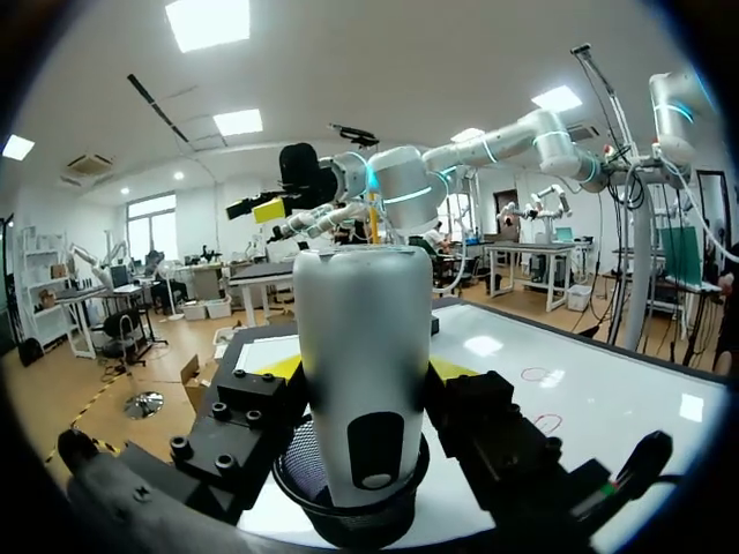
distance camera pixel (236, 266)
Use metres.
3.503 metres

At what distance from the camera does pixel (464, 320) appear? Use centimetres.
53.7 centimetres

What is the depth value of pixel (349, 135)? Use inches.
54.6 inches

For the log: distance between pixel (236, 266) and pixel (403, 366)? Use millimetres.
4034 millimetres

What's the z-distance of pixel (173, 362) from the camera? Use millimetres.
1665 millimetres

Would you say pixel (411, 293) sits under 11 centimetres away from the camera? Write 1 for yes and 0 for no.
1

